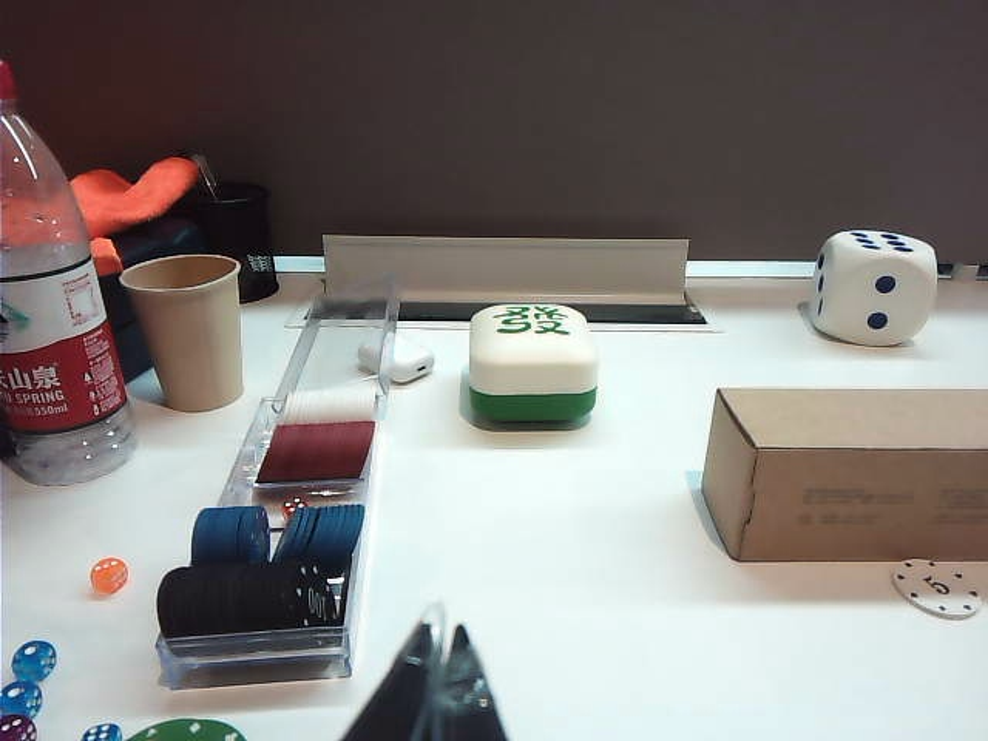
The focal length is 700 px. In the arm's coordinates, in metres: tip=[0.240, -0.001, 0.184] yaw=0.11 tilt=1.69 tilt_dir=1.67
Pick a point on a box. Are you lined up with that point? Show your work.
Box: at (848, 471)
Spot straight below the gripper: below the picture
Error right in the picture ≈ 0.168 m
Error up in the picture ≈ 0.222 m
Picture right, in the arm's axes = (cos(yaw), sin(yaw)) = (cos(0.11), sin(0.11)) = (0.994, 0.110)
Picture up, in the arm's axes = (-sin(yaw), cos(yaw)) = (-0.110, 0.994)
Move = error right * picture right + error up * picture up = 0.168 * (0.994, 0.110) + 0.222 * (-0.110, 0.994) = (0.143, 0.239) m
Target = tip + move = (0.240, -0.001) + (0.143, 0.239) = (0.383, 0.238) m
Distance to move = sqrt(0.143^2 + 0.239^2) = 0.279 m
Lined up (within 0.02 m)? 0.279 >= 0.02, so no
